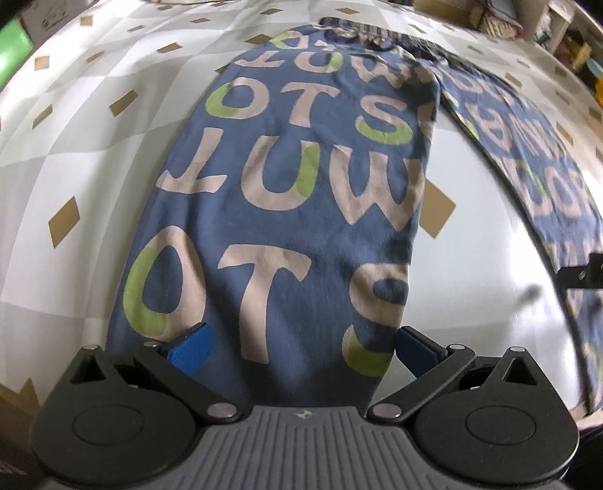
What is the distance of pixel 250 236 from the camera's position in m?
0.174

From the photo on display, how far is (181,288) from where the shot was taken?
6.17 inches

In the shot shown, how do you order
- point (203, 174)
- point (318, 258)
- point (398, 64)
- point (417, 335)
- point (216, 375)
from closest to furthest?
1. point (417, 335)
2. point (216, 375)
3. point (318, 258)
4. point (203, 174)
5. point (398, 64)

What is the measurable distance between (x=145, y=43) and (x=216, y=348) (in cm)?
56.7

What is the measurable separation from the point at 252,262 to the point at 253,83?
19.7 cm

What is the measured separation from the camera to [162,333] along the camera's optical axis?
0.145m

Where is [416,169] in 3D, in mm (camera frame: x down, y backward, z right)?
(-73, -202, 90)

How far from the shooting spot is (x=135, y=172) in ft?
0.674

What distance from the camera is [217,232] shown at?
17.3cm

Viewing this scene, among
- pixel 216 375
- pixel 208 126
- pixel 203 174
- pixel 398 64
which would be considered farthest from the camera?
pixel 398 64

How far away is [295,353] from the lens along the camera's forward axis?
5.77 inches

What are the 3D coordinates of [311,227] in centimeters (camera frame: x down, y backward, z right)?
(-2.1, -17.9, 0.5)

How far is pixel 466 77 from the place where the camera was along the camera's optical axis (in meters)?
0.284

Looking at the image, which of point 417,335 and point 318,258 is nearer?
point 417,335

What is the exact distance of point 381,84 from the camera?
0.249m

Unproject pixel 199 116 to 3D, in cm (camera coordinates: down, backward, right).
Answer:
(-13.1, -21.8, -9.4)

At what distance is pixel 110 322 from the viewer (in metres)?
0.145

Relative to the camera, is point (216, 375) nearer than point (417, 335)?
No

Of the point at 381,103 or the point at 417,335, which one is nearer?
the point at 417,335

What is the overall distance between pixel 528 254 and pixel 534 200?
7.0cm

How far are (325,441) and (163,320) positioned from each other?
131mm

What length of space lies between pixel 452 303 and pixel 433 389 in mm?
115

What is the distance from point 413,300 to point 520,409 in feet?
0.388
